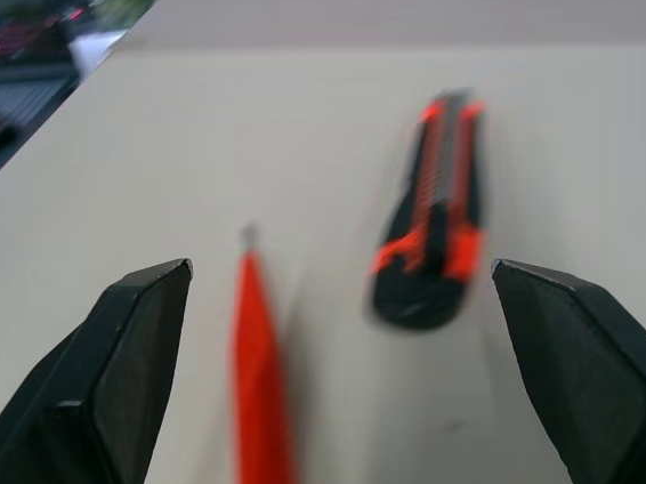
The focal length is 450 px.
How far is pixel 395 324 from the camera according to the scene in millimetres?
163

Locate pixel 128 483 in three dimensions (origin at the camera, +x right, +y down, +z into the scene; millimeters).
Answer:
(-30, 37, 67)

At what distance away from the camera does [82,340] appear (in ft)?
0.21

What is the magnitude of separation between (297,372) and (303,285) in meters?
0.04

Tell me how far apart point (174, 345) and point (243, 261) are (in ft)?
0.35

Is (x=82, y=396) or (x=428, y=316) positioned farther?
(x=428, y=316)

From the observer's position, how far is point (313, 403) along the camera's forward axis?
0.495 ft

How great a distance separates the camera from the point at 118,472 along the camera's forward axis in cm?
6.4

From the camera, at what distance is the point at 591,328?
71mm

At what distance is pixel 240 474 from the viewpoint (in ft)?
0.44

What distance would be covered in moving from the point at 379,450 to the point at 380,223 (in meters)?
0.10

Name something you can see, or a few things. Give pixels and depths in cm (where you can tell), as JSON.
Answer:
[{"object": "pale table", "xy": [285, 137]}, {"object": "red screwdriver", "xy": [259, 377], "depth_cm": 15.7}, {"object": "red-and-black knife", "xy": [435, 234], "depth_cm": 17.6}]

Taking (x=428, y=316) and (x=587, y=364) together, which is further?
(x=428, y=316)

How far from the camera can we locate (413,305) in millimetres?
162

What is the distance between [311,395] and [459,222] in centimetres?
8.8

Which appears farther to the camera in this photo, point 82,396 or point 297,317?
point 297,317

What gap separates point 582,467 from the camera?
72 mm

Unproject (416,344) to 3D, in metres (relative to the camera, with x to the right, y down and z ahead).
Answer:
(0.033, 0.037, 0.162)
